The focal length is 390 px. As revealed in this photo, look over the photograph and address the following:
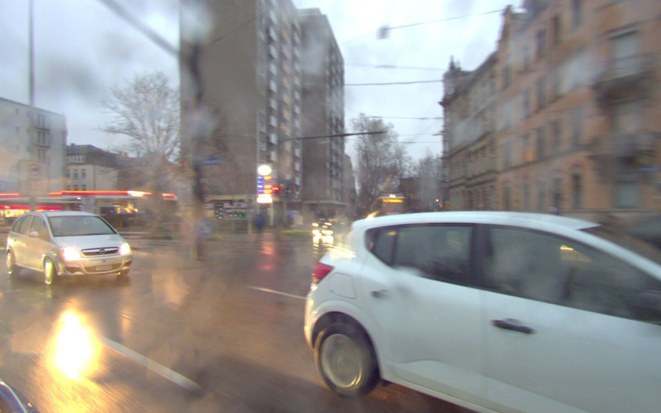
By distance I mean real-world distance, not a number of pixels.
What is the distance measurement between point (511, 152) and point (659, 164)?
14.0m

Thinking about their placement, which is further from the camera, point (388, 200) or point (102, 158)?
point (388, 200)

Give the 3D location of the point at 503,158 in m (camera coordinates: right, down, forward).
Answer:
(15.21, -4.08, 34.39)

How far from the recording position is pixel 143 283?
37.2 feet

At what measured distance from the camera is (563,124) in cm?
2392

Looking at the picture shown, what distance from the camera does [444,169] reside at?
56183 mm

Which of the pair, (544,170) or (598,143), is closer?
(598,143)

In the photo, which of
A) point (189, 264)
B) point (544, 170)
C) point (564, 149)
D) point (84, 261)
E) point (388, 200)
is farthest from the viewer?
point (388, 200)

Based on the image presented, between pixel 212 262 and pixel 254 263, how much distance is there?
127 centimetres

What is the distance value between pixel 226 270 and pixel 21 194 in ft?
40.2

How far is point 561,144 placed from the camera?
2423 centimetres

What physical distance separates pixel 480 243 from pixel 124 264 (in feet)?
30.2

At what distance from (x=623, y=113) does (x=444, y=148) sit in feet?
121

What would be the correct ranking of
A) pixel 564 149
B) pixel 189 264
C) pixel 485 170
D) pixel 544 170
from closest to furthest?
1. pixel 189 264
2. pixel 564 149
3. pixel 544 170
4. pixel 485 170

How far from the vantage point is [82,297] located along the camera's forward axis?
8.95m

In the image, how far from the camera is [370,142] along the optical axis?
21.9 meters

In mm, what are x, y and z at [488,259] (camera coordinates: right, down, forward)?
(1204, 393, 2961)

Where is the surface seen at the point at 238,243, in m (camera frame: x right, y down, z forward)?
(-2.88, 1.13, 12.25)

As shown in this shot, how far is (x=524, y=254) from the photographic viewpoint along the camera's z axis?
239 centimetres

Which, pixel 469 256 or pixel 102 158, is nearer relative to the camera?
pixel 469 256

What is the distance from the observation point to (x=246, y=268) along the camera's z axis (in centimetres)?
1197

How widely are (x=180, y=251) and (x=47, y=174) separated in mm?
11400

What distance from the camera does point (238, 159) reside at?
5867cm
